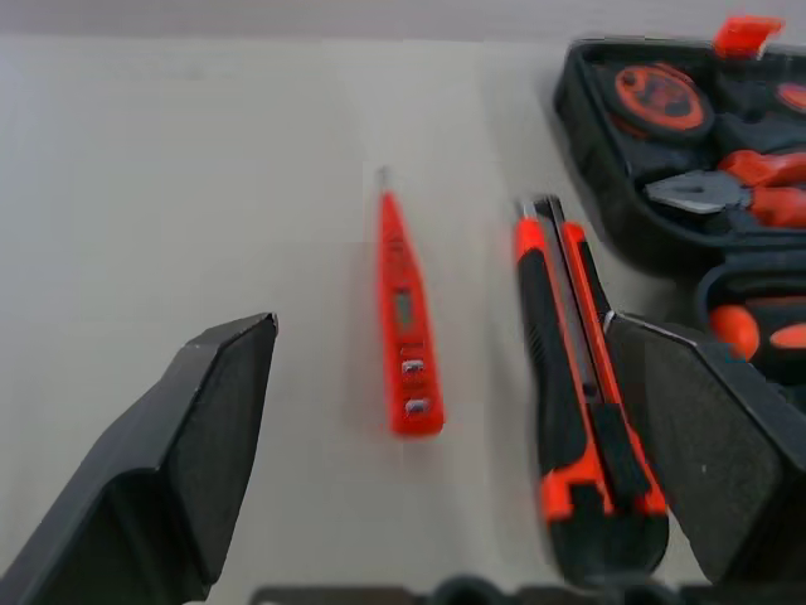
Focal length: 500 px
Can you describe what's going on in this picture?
A pale tabletop is seen from between the two dark jaws of a gripper. Several red-orange and black tools are laid out, some loose on the table and others in an open black case on the right. No people are in view.
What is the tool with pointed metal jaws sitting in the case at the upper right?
It is a pair of pliers with red-orange handles.
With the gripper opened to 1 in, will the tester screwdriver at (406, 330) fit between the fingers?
yes
